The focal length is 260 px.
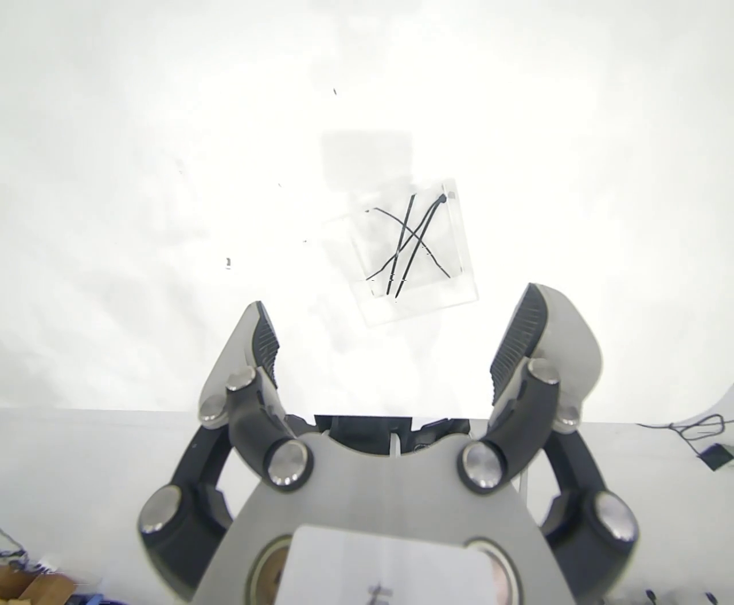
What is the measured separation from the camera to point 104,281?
0.249 meters

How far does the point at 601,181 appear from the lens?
0.193m

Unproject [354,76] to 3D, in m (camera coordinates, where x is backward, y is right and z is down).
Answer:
(-0.170, -0.023, -0.137)

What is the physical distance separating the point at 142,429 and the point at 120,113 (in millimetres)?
2023

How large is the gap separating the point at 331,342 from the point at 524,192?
0.753 ft

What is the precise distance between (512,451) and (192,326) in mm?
317

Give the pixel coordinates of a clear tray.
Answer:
(424,306)

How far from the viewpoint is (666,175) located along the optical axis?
189 millimetres

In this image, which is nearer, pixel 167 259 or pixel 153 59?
pixel 153 59

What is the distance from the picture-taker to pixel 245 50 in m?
0.165

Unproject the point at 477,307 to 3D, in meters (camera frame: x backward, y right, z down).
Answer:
(-0.249, 0.087, 0.024)

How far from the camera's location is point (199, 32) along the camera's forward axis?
0.162 m

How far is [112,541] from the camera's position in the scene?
85.60 inches

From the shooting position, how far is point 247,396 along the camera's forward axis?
7.7 cm

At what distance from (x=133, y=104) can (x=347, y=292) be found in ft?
0.678

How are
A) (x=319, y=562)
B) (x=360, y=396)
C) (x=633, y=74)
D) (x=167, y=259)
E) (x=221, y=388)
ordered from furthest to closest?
(x=360, y=396) > (x=167, y=259) > (x=633, y=74) > (x=221, y=388) > (x=319, y=562)

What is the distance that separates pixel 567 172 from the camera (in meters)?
0.192

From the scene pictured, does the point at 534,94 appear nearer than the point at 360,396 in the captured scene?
Yes
